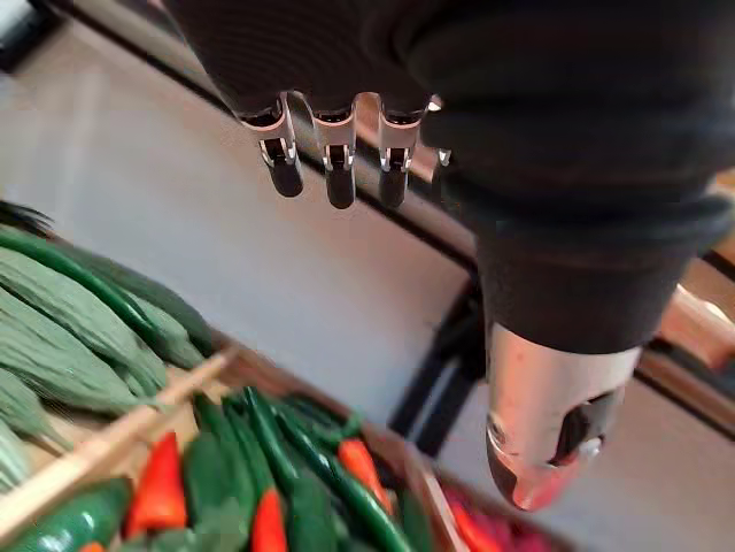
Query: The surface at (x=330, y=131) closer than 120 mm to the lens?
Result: No.
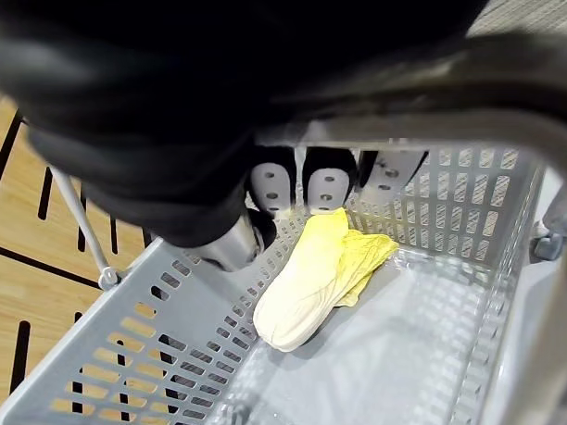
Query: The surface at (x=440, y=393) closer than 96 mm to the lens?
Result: No.
